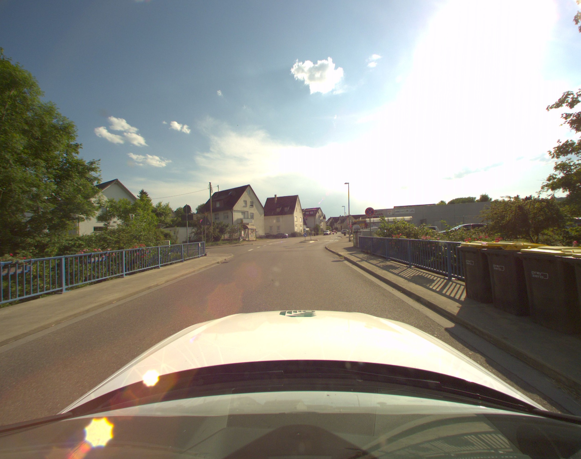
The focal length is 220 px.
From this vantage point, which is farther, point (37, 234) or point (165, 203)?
point (165, 203)

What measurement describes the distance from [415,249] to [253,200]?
44.9 meters

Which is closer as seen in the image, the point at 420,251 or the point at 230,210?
the point at 420,251

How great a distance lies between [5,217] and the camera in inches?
408

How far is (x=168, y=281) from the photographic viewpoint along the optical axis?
754cm

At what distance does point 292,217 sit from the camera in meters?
63.2

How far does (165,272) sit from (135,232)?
678cm

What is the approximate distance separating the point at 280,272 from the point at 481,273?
5.53m

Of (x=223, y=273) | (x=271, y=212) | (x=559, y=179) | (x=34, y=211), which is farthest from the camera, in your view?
(x=271, y=212)

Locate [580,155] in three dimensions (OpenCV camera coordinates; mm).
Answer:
(12048, -3025, 9147)

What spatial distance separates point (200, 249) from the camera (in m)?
14.3

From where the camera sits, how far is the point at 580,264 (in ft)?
8.30

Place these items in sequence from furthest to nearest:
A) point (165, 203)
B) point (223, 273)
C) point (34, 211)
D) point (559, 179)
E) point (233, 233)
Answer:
point (165, 203) → point (233, 233) → point (34, 211) → point (559, 179) → point (223, 273)

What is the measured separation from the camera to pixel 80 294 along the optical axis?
226 inches

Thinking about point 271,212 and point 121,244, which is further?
point 271,212

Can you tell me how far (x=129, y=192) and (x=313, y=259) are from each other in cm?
3487

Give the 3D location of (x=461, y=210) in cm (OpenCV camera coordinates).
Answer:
(2522, -263, 3282)

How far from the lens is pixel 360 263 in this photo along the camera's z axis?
29.8 ft

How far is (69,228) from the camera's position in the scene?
1254 cm

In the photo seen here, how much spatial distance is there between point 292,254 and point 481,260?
1042cm

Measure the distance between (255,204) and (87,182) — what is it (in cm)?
3646

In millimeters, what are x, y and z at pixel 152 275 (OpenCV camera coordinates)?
(-5431, 1767, 8294)

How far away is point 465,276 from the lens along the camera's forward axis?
14.3 ft
